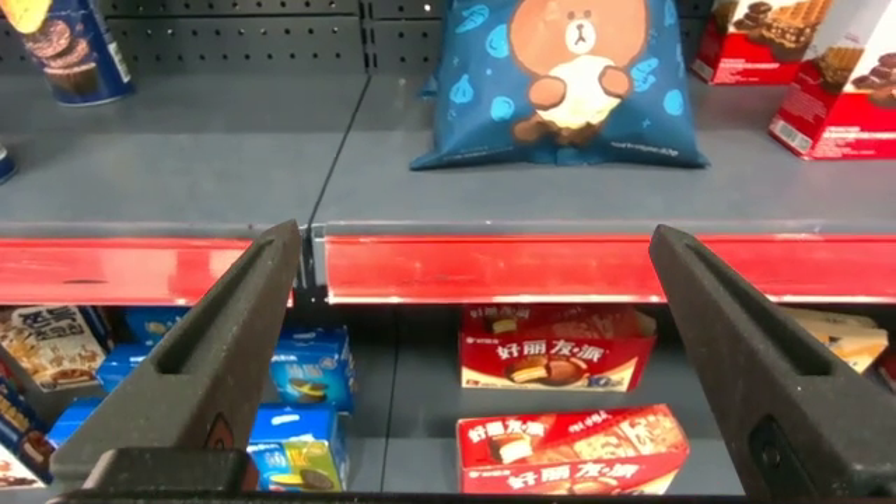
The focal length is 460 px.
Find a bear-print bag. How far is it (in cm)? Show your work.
Pixel: (562, 77)
Edge pixels: (438, 84), (686, 83)
Size in pixels = √((686 - 438)² + (84 - 83)²) = 248 px
True size ≈ 16.9 cm
Depth = focal length · true size / size in pixels = 460 · 16.9 / 248 = 31.3 cm
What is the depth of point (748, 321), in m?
0.09
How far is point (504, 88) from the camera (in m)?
0.31
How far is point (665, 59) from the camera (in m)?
0.30
